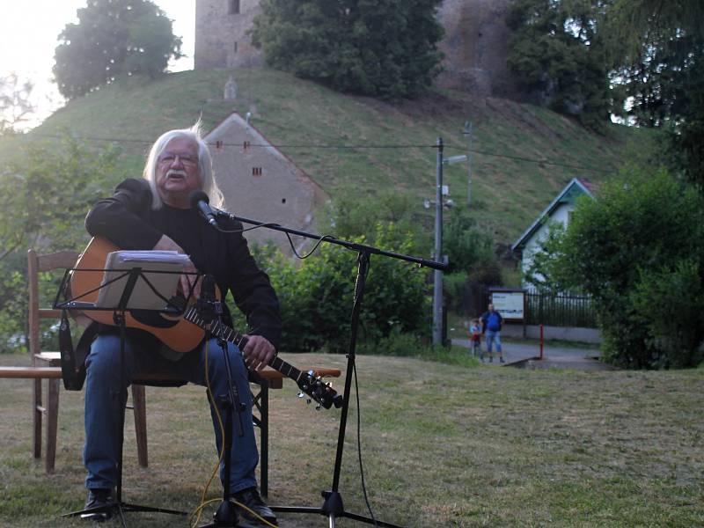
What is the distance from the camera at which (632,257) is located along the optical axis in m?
19.3

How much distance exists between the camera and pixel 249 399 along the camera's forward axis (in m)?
3.54

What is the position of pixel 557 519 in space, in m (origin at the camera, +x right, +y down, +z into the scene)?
(0.80, 0.99, 3.64)

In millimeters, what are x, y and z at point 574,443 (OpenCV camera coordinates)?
(1270, 1028, 5367)

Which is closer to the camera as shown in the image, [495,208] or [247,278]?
[247,278]

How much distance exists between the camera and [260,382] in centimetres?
383

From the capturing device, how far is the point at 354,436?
17.7 ft

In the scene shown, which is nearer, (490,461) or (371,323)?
(490,461)

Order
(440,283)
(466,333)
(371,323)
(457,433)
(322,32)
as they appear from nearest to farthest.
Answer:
(457,433) < (371,323) < (440,283) < (466,333) < (322,32)

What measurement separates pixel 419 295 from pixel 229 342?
12.0 metres

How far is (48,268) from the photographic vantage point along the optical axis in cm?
430

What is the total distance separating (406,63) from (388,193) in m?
22.0

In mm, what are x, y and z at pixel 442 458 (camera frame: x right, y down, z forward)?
(460, 995, 4793)

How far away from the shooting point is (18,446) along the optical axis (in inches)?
190

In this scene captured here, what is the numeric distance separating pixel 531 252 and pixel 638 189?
15.3 meters

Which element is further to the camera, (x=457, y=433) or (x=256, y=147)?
(x=256, y=147)

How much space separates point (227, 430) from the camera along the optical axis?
3.13 meters

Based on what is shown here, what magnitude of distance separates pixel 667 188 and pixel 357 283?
17.5 meters

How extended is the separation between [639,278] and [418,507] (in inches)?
623

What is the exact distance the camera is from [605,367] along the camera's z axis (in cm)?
1788

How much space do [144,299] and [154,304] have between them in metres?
0.04

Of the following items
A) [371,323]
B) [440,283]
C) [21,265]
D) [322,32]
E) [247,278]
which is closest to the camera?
[247,278]

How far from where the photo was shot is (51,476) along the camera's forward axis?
13.4 ft
